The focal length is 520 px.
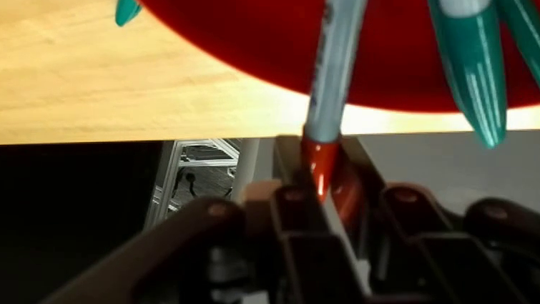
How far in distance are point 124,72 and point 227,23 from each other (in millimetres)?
217

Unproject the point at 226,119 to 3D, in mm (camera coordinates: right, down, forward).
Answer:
(-33, -24, 390)

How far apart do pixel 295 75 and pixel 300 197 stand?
4.4 centimetres

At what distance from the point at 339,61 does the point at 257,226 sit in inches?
1.84

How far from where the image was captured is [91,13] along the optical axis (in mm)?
287

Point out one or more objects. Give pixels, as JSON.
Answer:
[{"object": "marker", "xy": [345, 30]}]

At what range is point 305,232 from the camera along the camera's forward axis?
11.1 centimetres

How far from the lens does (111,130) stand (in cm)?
45.1

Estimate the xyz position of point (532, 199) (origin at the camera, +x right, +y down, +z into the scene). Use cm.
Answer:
(77.4, 13.7, 164.4)

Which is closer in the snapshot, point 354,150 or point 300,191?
point 300,191

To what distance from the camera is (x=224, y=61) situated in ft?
0.489

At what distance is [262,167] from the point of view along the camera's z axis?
1298 mm

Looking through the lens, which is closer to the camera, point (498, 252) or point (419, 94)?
point (498, 252)

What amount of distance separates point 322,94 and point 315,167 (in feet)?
0.079

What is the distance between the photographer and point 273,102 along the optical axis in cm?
35.2

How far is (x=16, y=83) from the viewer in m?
0.396

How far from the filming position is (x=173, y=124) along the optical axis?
415 millimetres

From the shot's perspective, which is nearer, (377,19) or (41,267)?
(377,19)
